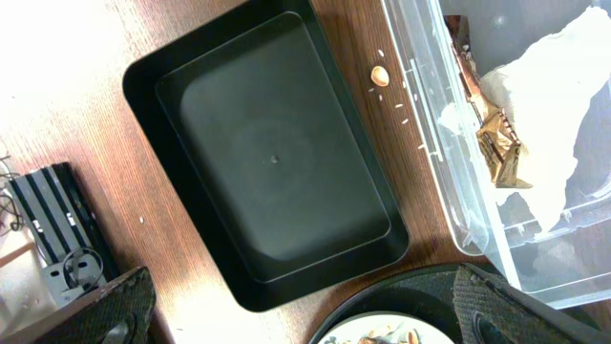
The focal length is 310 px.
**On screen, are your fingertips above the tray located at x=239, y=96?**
no

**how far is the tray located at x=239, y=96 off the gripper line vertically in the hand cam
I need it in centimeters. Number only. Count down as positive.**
-0.4

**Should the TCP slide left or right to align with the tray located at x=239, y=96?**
left

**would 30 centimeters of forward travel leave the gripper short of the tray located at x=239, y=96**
no

